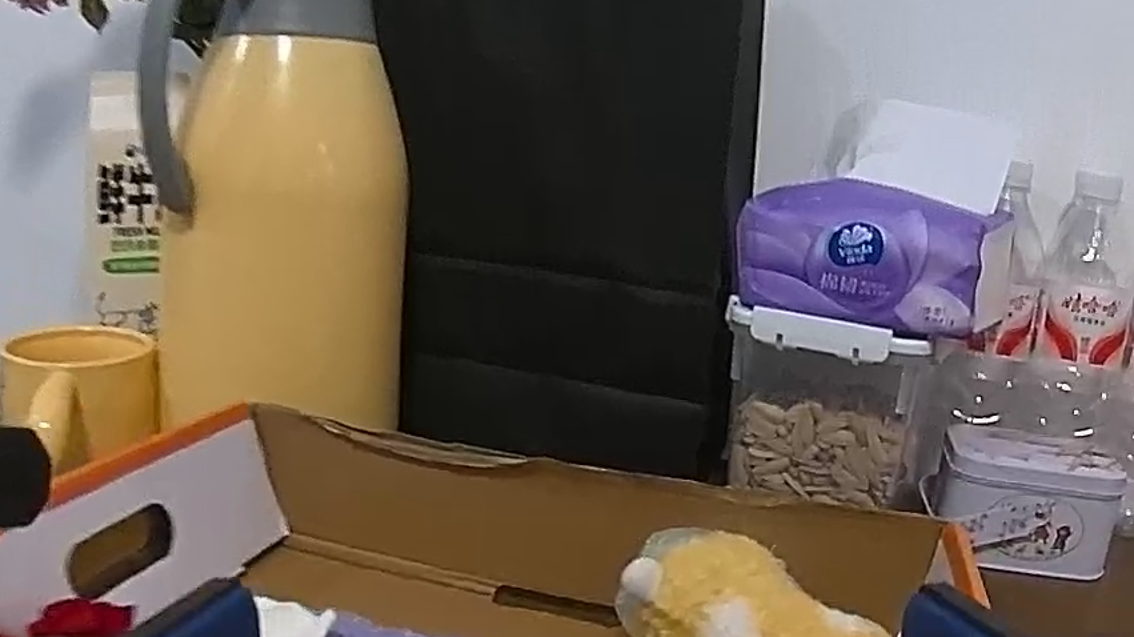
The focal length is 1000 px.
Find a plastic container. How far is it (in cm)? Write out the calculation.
Pixel: (829, 395)
Edges: (734, 392), (912, 426)
Apparent size = √((912 - 734)² + (426 - 392)²) = 181 px
Physical size ≈ 10.1 cm
Distance from the camera = focal length · physical size / apparent size = 1000 · 10.1 / 181 = 55.8 cm
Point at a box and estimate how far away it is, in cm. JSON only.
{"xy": [496, 551], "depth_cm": 43.7}
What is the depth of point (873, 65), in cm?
60.7
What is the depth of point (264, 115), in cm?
46.7
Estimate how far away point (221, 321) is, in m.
0.484
